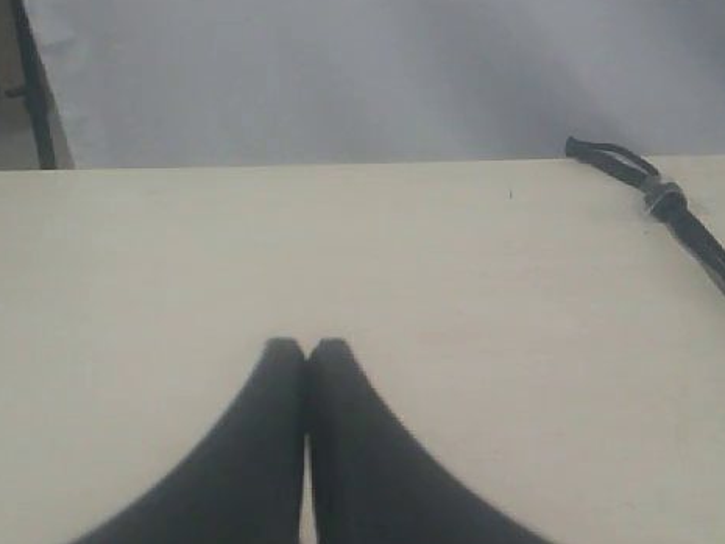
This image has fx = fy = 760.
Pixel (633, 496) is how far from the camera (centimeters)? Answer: Around 37 cm.
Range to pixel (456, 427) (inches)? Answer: Around 16 in.
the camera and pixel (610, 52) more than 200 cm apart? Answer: Nope.
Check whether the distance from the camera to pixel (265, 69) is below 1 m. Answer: Yep.
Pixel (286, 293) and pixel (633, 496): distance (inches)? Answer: Around 10 in.
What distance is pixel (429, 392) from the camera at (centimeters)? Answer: Around 44 cm.
